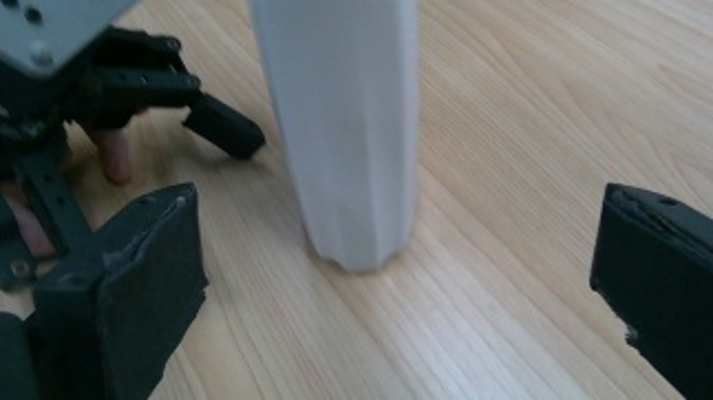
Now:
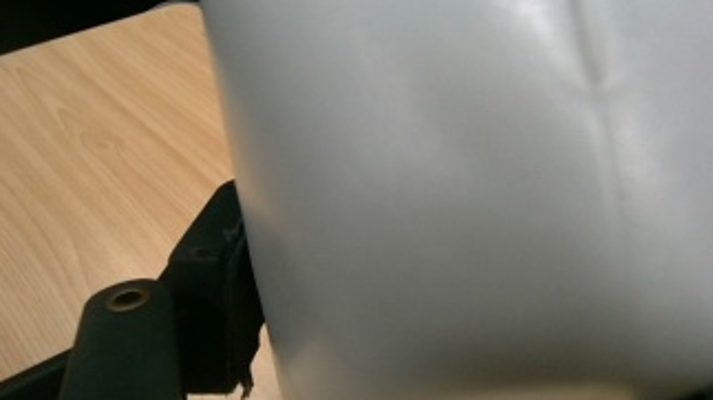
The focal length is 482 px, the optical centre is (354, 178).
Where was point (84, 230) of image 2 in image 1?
[498, 24]
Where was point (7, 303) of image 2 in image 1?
[449, 74]
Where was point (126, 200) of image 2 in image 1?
[529, 2]
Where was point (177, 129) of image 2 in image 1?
out of view
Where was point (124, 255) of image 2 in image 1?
[545, 45]
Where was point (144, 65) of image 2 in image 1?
out of view
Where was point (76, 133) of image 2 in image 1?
out of view
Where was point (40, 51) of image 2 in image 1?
out of view
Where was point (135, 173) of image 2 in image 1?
out of view
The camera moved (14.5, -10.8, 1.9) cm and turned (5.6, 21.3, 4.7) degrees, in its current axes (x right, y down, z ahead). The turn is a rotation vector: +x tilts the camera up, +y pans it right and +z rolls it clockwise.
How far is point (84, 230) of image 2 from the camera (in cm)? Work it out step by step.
Match in image 1: (498, 24)
Lens distortion: small
With the camera's turn undone = (498, 24) rotated by (-5.6, -21.3, -4.7) degrees = (303, 76)
Parallax in x = 303 - 84 = 219 px
Pixels from centre = 303 - 354 = -51 px
Depth = (focal length × move right - pixels from centre × move ahead) / parallax = (482 × 14.5 - (-51) × 1.9) / 219 = (6989 - (-96.9)) / 219 = 7085.9 / 219 = 32.4 cm
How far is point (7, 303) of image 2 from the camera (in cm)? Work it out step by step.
Match in image 1: (449, 74)
Lens distortion: small
With the camera's turn undone = (449, 74) rotated by (-5.6, -21.3, -4.7) degrees = (261, 123)
Parallax in x = 261 - 7 = 254 px
Pixels from centre = 261 - 354 = -93 px
Depth = (focal length × move right - pixels from centre × move ahead) / parallax = (482 × 14.5 - (-93) × 1.9) / 254 = (6989 - (-176.7)) / 254 = 7165.7 / 254 = 28.2 cm
